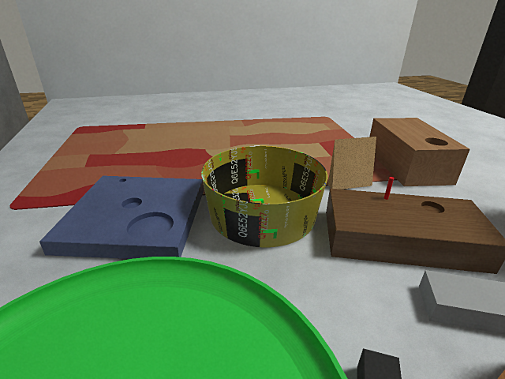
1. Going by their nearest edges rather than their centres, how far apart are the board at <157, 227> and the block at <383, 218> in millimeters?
~144mm
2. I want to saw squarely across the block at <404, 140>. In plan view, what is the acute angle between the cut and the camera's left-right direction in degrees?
~5 deg
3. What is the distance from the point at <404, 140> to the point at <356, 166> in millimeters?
~78mm
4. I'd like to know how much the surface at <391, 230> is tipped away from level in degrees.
~1 deg
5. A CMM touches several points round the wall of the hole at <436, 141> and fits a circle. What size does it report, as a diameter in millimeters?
~28mm
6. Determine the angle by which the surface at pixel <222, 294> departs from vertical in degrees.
~72 deg
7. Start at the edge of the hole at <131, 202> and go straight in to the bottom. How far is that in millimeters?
~7mm
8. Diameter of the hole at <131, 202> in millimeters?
~21mm
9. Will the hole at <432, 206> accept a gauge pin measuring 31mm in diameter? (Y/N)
N
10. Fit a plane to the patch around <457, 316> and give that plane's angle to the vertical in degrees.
~0 deg
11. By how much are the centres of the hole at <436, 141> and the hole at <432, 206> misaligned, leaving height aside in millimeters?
~139mm
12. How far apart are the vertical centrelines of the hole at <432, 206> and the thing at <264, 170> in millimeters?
~176mm
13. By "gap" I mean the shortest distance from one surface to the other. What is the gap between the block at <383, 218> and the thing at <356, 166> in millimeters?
~50mm
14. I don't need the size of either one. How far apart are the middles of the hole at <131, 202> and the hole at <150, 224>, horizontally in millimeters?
~51mm
